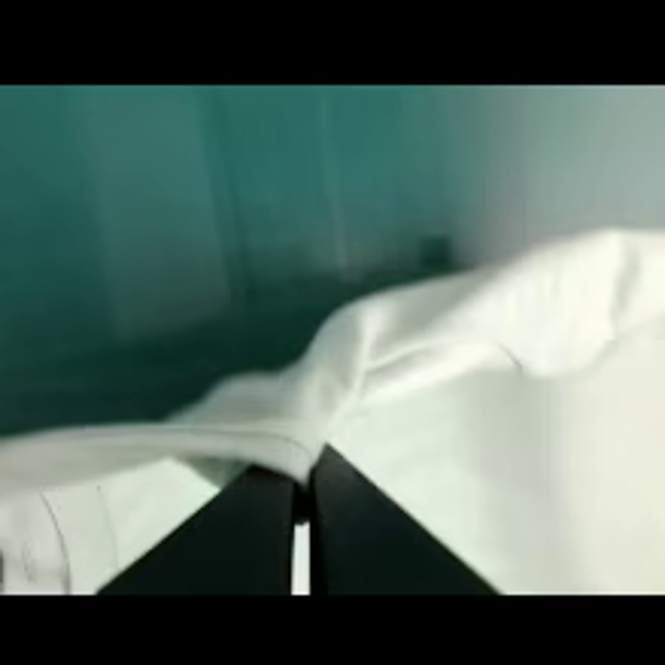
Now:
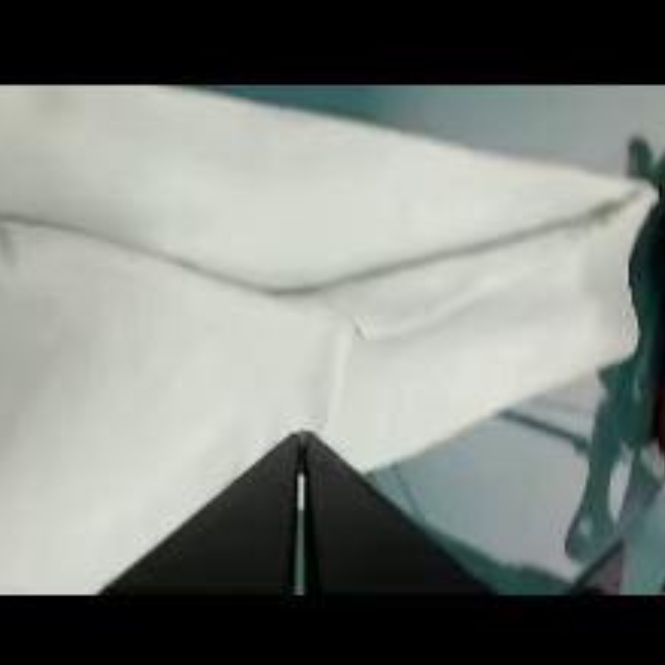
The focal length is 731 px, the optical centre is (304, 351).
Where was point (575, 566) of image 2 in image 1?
out of view
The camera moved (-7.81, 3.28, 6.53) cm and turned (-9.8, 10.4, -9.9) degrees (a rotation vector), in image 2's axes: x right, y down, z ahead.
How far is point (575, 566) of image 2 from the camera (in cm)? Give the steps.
In image 1: out of view, so can't triangulate
Depth by eye ≈ 72.3 cm
